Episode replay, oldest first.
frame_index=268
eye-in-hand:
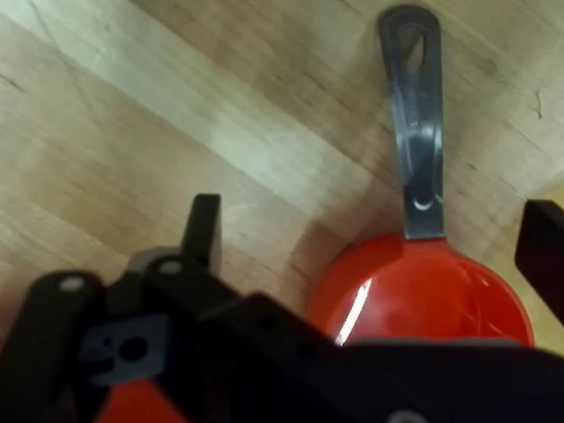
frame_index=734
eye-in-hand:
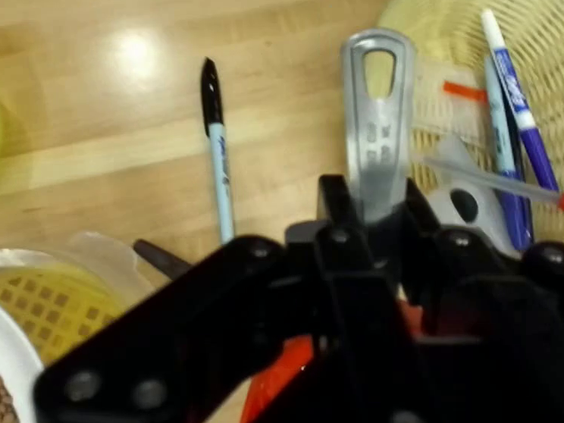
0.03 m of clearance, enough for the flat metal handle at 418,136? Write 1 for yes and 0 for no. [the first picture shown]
1
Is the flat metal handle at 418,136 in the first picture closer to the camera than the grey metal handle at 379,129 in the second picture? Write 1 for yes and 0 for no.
0
